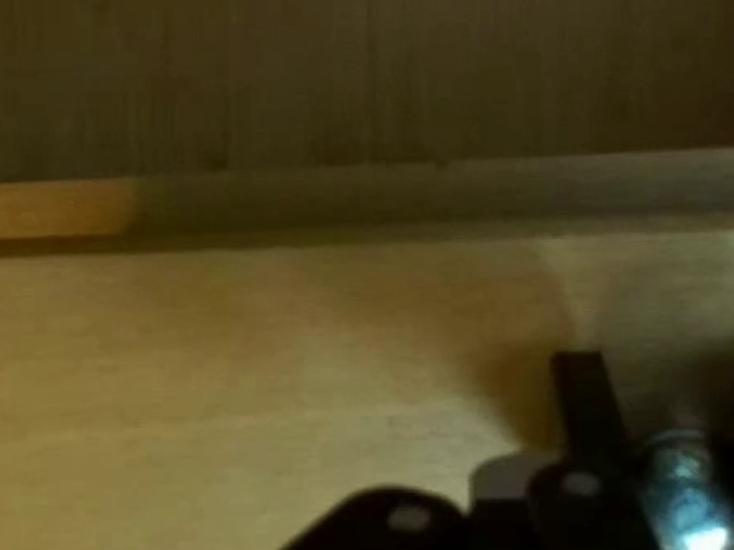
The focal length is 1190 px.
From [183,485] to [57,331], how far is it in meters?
0.030

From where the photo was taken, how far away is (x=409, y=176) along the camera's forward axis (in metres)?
0.212

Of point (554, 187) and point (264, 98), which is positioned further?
point (264, 98)

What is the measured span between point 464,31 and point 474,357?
0.188m

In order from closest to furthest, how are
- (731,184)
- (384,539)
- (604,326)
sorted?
(384,539), (604,326), (731,184)

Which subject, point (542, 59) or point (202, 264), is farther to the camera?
point (542, 59)

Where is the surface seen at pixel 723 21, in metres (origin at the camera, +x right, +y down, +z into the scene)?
(0.104, -0.074, 0.341)

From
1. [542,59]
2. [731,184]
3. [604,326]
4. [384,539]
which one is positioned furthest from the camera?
[542,59]

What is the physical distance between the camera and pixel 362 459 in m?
0.186

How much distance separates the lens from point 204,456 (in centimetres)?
18.8

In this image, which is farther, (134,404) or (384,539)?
(134,404)

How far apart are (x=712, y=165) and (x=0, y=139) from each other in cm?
23.2

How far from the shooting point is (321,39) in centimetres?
35.5

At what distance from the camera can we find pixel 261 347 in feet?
0.609

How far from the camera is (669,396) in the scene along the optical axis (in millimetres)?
182

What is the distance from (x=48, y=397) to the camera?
0.188m

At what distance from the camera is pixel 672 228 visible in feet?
0.591

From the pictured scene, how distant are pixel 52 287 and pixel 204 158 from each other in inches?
6.85

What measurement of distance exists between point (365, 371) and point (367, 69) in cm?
18.4

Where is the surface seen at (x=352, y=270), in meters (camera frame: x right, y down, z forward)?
(-0.002, -0.001, 0.183)

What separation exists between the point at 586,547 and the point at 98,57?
0.931ft

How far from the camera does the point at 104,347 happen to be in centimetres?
18.7

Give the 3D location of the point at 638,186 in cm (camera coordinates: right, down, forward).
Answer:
(4.8, -1.6, 20.7)
